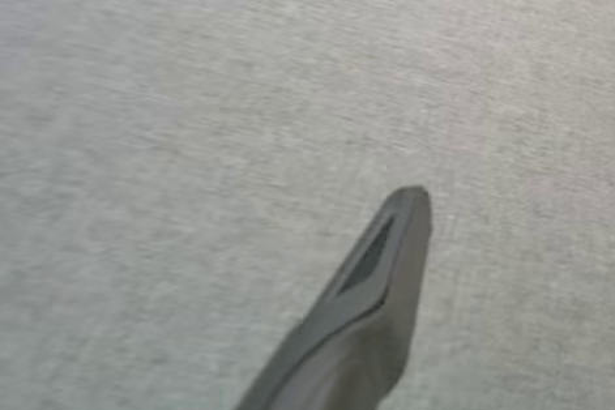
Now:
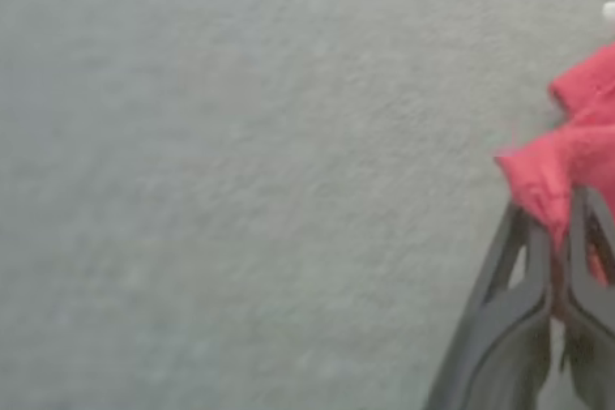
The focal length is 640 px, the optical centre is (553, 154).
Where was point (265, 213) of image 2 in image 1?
out of view
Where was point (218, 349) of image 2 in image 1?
[345, 59]
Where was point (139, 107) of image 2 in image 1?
out of view
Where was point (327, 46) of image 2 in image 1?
out of view
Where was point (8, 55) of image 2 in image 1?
out of view
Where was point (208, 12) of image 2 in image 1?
out of view
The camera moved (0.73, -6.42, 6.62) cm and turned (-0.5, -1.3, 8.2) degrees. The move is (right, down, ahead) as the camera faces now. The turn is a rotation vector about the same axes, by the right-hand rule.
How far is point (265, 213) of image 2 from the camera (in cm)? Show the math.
Match in image 1: out of view, so can't triangulate
Depth by eye ≈ 16.2 cm
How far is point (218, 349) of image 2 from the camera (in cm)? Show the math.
Match in image 1: (345, 59)
Lens distortion: small
Corrected for the turn = (345, 59) rotated by (0.5, 1.3, -8.2) degrees = (349, 83)
Shift in y = 83 − 349 = -266 px
Pixels from centre = 83 − 154 = -71 px
Depth = (focal length × move down − pixels from centre × move ahead) ÷ shift = (640 × (-6.42) − (-71) × 6.62) ÷ (-266) = (-4108.8 − (-470.02)) ÷ (-266) = -3638.78 ÷ (-266) = 13.7 cm
